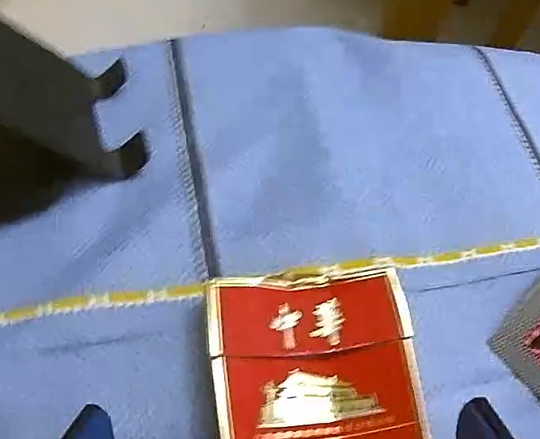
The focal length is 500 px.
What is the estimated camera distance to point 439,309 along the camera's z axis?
17.5 centimetres

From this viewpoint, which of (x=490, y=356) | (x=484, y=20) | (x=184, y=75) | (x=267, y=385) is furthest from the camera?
(x=484, y=20)

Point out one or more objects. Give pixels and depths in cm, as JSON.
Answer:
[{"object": "blue tablecloth", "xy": [360, 158], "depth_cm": 20.7}, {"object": "red cigarette pack", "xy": [324, 420], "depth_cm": 13.6}]

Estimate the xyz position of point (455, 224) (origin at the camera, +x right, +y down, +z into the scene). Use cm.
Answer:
(7.7, 0.1, 19.5)

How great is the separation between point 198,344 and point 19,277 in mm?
72

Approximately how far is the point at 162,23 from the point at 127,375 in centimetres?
92.1

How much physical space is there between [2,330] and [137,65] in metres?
0.138

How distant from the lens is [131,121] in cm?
20.7

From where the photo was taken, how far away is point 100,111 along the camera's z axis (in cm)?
20.9

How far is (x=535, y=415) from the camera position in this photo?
0.156 meters

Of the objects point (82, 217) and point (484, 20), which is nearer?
point (82, 217)

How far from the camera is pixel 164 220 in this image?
7.20 inches

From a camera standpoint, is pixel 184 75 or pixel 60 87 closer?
pixel 60 87

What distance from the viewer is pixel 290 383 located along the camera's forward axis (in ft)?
0.463

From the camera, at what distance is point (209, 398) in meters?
0.151

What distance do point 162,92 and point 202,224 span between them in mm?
73

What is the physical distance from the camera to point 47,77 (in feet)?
0.576

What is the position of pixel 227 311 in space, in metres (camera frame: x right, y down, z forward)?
(-0.013, 0.029, 0.153)
